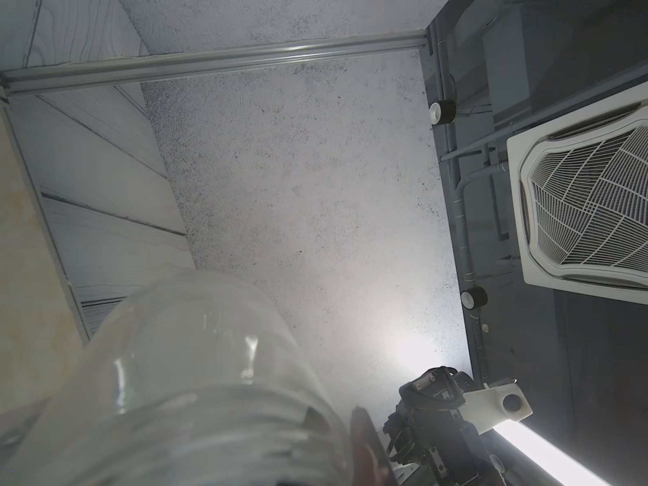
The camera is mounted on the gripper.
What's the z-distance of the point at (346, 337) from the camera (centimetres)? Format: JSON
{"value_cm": 72.7}
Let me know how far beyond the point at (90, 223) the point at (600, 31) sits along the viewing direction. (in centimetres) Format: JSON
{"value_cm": 83.8}
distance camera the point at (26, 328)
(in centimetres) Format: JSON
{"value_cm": 41.8}
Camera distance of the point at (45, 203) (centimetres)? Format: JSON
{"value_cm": 56.3}
